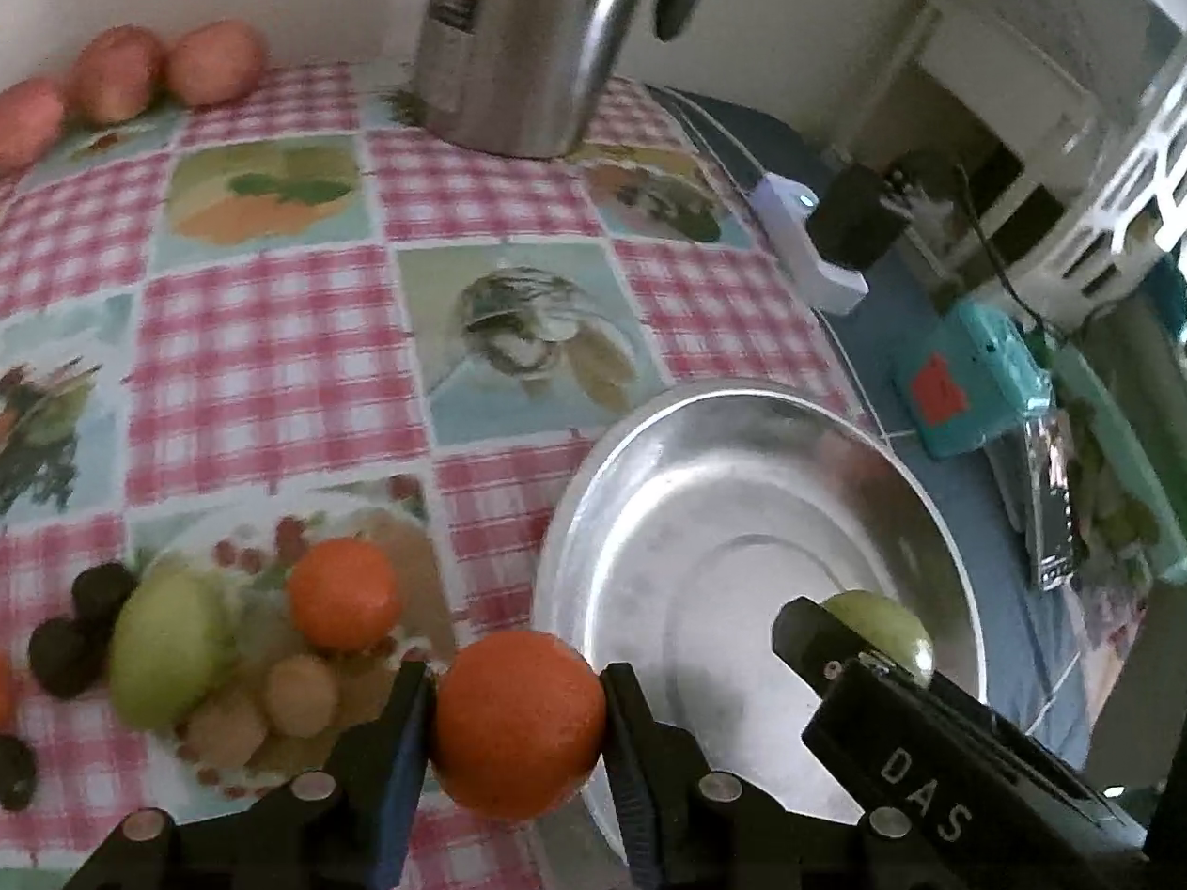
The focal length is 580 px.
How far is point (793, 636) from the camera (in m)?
0.145
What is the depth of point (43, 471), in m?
0.180
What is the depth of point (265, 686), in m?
0.160
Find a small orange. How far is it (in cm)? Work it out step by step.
Position in the image: (345, 591)
Edges: (330, 538), (356, 651)
Size in the image = √((356 − 330)² + (651 − 538)²) = 116 px
Real size ≈ 3.6 cm
Distance from the camera = focal length × real size ÷ size in the image = 580 × 3.6 ÷ 116 = 18.0 cm
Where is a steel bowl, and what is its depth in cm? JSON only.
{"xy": [726, 502], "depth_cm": 24.0}
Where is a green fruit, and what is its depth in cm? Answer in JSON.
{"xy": [882, 620], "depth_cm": 13.9}
